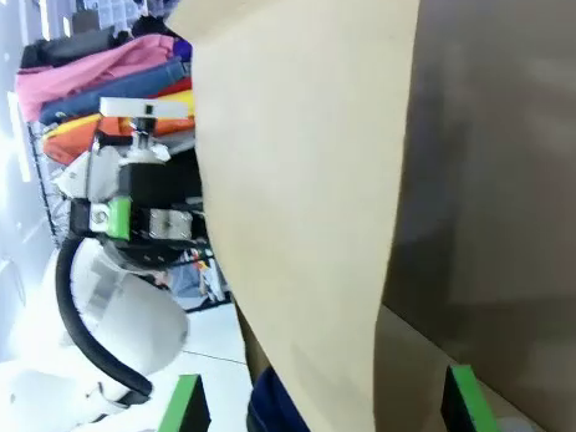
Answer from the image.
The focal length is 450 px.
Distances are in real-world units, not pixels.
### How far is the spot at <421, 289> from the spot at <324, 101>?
about 14.5 centimetres

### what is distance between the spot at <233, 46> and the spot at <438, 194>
about 11.7 centimetres

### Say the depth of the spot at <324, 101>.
about 11.9 centimetres

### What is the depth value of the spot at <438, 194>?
about 19.6 centimetres

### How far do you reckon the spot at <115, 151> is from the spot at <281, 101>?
about 28.2 centimetres

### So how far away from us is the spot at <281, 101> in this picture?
about 14.9 centimetres

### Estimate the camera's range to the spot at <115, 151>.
about 38.5 centimetres

